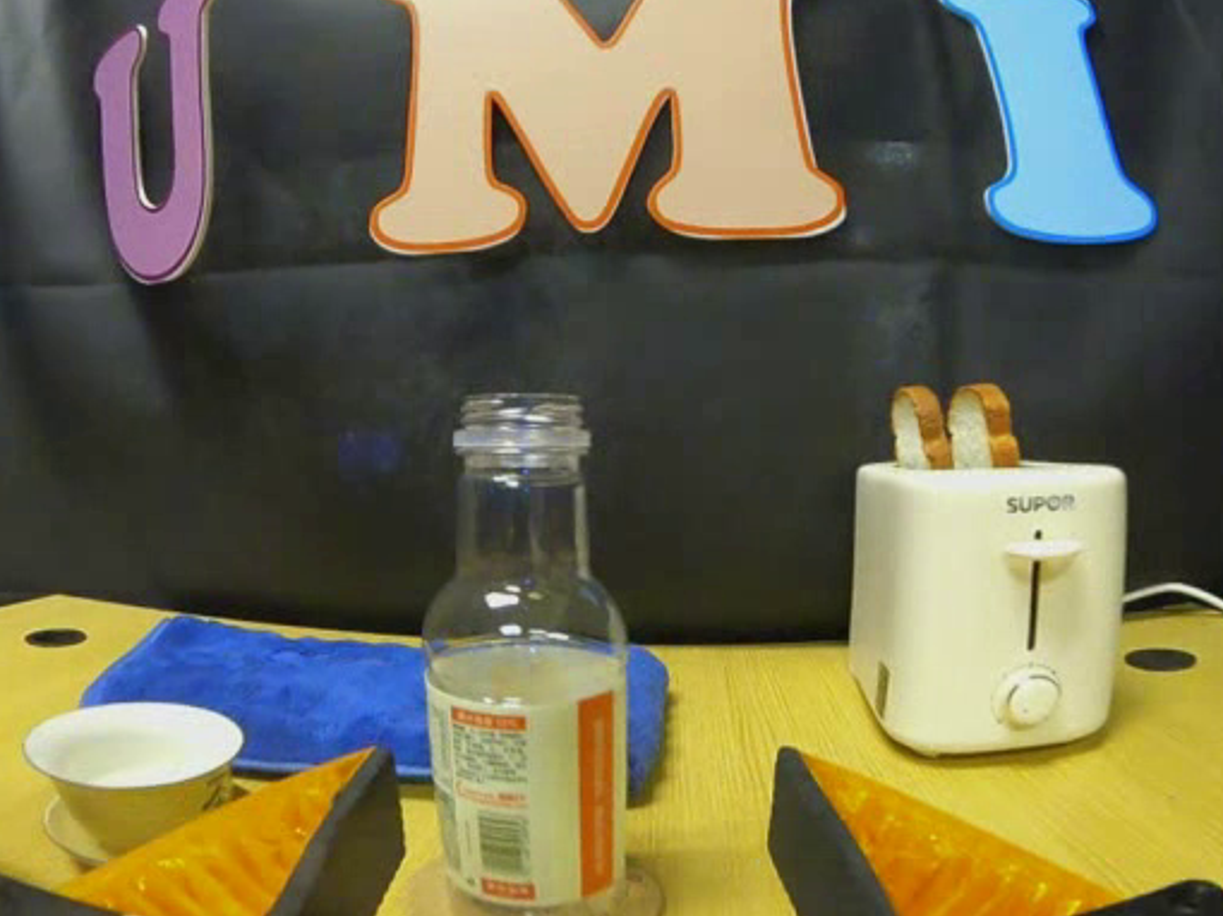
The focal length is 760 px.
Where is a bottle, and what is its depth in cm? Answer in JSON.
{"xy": [523, 682], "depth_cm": 20.9}
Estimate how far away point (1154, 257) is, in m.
0.527
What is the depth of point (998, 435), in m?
0.429
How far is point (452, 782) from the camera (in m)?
0.214
